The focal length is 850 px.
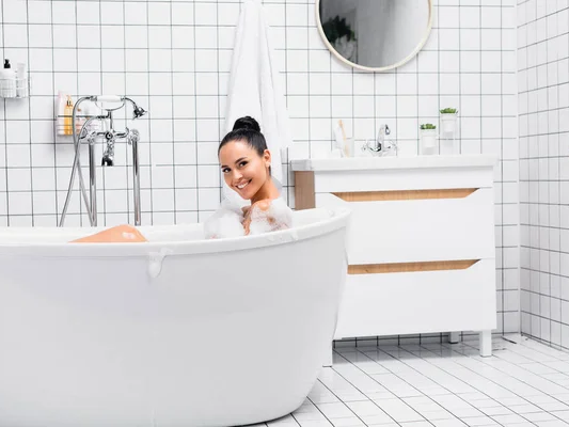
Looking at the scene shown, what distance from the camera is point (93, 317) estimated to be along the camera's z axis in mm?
2300

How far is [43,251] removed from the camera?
88.9 inches

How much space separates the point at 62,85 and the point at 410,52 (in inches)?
61.0

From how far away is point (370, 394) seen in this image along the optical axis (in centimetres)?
294

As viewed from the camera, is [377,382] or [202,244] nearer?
[202,244]

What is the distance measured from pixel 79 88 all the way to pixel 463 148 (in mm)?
1752

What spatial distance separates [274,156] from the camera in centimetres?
357

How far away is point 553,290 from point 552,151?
61 centimetres

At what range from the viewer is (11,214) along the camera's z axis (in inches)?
141

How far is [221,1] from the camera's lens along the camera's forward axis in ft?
12.2

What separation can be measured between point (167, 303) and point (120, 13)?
1768mm

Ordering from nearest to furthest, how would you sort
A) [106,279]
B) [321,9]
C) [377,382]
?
[106,279]
[377,382]
[321,9]

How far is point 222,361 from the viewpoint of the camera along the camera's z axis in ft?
7.90

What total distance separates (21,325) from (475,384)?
161cm

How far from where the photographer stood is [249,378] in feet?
8.10

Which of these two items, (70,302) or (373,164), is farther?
(373,164)

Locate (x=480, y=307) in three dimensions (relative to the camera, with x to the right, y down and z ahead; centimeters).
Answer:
(80, 39, 348)

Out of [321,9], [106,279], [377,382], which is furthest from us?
[321,9]

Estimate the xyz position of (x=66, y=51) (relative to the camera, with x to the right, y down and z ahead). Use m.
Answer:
(-0.93, -0.69, 3.59)

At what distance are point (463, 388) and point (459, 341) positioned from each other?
2.99 feet

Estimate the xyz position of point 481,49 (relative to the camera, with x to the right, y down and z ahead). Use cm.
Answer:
(92, -76, 395)

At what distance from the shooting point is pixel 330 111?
151 inches
